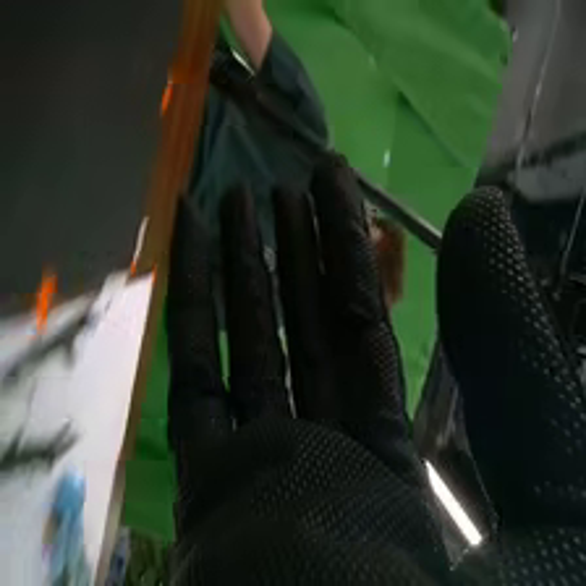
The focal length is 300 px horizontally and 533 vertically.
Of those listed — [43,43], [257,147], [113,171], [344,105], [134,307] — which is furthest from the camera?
[344,105]

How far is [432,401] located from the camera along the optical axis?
9.056 ft

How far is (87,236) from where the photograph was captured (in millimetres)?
221

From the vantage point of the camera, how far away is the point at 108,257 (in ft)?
0.844

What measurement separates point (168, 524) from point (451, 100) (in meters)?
1.815

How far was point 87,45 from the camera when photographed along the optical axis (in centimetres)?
17.9

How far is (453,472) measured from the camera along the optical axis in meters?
2.354

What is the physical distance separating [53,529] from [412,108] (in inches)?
61.07

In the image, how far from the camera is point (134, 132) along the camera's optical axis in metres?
0.255

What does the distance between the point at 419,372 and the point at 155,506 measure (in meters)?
1.364

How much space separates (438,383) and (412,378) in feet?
4.920

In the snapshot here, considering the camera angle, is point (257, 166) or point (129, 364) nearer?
point (129, 364)

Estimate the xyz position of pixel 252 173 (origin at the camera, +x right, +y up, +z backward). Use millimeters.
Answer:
(-114, 173, -777)

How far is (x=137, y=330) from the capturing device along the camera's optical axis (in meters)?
0.360

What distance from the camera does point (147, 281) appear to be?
36.0 cm

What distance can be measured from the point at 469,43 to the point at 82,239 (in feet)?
5.583

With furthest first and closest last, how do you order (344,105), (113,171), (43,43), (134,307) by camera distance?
(344,105)
(134,307)
(113,171)
(43,43)

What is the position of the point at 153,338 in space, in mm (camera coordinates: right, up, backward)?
(-210, -40, -433)

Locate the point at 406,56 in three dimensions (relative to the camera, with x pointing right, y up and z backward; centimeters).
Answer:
(53.0, 63.2, -140.6)

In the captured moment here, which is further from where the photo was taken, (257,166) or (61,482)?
(257,166)

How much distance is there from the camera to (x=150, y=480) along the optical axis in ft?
4.699

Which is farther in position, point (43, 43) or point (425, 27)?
point (425, 27)

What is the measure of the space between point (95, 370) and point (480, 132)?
5.577ft
